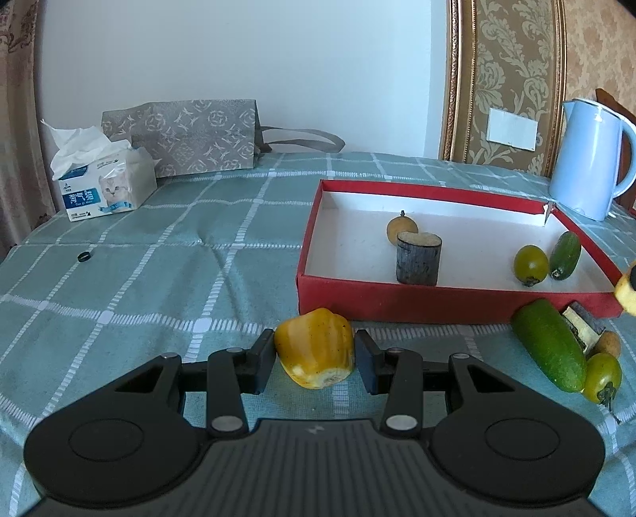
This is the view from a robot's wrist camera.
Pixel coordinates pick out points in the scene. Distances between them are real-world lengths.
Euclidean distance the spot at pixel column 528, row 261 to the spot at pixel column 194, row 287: 11.0 inches
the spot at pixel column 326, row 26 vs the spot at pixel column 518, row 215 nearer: The spot at pixel column 518, row 215
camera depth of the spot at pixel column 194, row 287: 8.6 inches
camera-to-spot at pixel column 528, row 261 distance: 8.3 inches
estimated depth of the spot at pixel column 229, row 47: 22.7 inches
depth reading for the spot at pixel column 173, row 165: 16.8 inches
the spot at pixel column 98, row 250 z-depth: 10.4 inches
